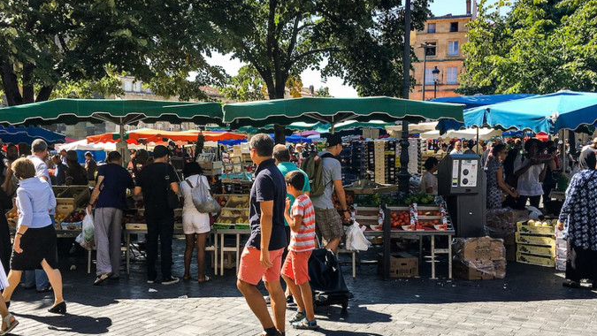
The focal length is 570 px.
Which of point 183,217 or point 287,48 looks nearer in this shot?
point 183,217

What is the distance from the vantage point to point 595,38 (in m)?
23.3

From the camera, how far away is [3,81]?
51.3 feet

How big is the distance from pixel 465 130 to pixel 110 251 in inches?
588

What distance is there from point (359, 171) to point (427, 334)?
1118cm

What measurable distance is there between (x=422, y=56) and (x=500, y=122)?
68885 mm

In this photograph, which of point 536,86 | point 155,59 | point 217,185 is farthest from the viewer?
point 536,86

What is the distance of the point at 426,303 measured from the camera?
6579 mm

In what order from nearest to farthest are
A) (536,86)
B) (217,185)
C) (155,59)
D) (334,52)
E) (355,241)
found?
(355,241)
(217,185)
(155,59)
(334,52)
(536,86)

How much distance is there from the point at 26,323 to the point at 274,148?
10.3ft

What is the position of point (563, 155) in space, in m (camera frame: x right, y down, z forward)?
(6.78, -0.33, 14.54)

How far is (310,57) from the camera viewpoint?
21.4 m

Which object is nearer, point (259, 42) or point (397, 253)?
point (397, 253)

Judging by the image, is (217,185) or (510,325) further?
(217,185)

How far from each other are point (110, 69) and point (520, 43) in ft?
62.8

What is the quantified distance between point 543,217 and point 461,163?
2.38 metres

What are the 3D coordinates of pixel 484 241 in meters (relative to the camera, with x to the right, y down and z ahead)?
(2.56, 1.02, 7.84)

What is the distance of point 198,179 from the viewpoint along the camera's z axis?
298 inches

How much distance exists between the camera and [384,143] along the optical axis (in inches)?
630

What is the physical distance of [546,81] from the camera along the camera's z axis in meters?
23.0

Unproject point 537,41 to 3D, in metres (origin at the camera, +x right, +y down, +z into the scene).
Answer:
(10.83, -5.76, 25.76)

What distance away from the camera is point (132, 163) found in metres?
13.0

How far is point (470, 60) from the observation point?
3800 centimetres
